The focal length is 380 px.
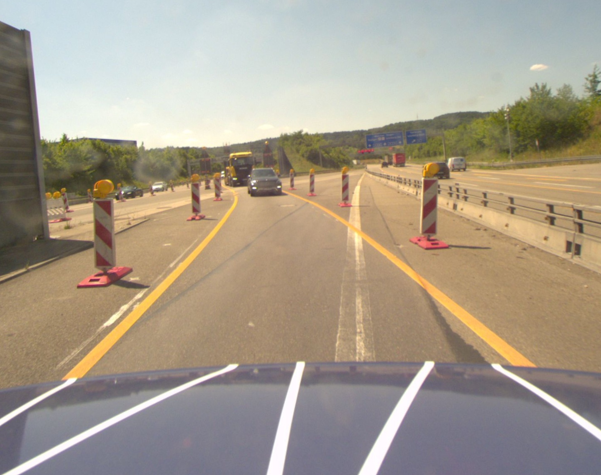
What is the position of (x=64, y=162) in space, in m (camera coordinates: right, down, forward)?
(-41.89, -13.53, 66.48)

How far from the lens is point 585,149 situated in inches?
1691

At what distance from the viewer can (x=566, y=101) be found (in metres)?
48.4

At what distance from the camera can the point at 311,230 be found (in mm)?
10353

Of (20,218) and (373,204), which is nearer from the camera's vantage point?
(20,218)

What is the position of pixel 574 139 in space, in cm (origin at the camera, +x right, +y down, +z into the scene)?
(3430, -1225, 4603)

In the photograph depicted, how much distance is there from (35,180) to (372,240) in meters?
9.18

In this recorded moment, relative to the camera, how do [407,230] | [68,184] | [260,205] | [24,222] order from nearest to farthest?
[407,230], [24,222], [260,205], [68,184]

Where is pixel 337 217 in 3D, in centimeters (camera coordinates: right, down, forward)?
(120, -71, 1228)

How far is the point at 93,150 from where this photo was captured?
76.5m

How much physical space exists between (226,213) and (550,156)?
43.6 metres

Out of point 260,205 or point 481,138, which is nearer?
point 260,205

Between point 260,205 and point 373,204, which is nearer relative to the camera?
point 373,204

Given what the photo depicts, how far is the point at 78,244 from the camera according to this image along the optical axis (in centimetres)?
1012

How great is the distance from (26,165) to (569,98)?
59.4 metres

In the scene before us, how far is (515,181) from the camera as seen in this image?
74.9 feet

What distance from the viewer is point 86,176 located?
70.4 m

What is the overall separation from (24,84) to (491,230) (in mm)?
12553

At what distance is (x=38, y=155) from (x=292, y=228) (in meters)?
7.35

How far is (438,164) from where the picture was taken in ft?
101

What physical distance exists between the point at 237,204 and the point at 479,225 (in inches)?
503

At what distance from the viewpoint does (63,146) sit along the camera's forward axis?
231 feet

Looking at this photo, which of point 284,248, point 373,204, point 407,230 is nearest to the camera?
point 284,248
